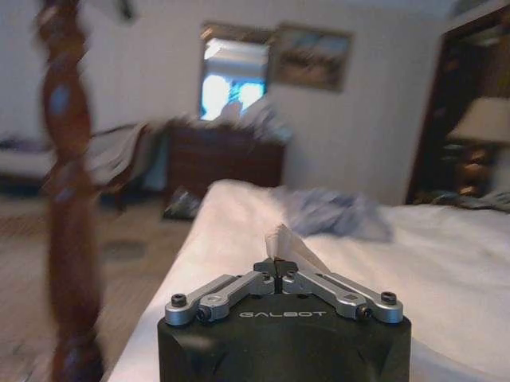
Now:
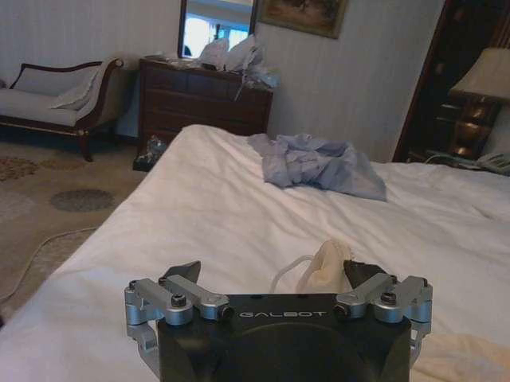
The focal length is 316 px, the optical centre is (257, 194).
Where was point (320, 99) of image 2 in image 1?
[330, 147]
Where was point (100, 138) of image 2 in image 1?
[128, 191]
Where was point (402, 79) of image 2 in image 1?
[404, 125]
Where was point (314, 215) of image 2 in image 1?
[332, 258]
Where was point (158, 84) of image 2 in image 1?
[183, 143]
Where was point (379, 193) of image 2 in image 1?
[387, 236]
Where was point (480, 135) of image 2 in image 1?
[481, 176]
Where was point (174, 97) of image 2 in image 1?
[196, 153]
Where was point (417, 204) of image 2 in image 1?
[421, 244]
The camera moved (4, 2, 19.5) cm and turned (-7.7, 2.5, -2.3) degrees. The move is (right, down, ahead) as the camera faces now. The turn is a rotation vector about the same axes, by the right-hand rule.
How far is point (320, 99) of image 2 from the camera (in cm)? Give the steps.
Same point in image 1: (330, 147)
Lens distortion: small
Corrected for the turn = (330, 147) rotated by (7.7, -2.5, 2.3) degrees = (320, 106)
Disparity in y = 106 - 99 = 7 px, too small to triangulate
Depth ≈ 335.6 cm
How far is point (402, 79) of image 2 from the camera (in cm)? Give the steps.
Same point in image 1: (404, 125)
Lens distortion: small
Corrected for the turn = (404, 125) rotated by (7.7, -2.5, 2.3) degrees = (396, 87)
Disparity in y = 87 - 79 = 8 px, too small to triangulate
Depth ≈ 334.7 cm
